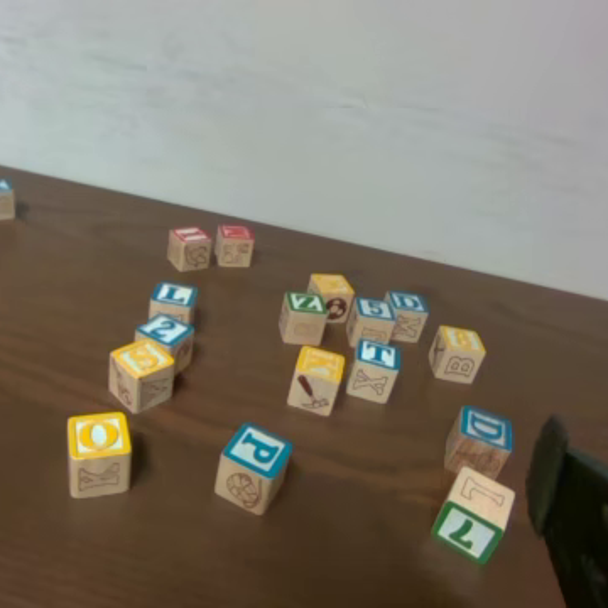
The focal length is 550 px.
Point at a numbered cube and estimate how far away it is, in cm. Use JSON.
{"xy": [475, 515], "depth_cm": 28.0}
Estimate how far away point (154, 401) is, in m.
0.343
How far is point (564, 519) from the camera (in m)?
0.084
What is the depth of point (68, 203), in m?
0.588
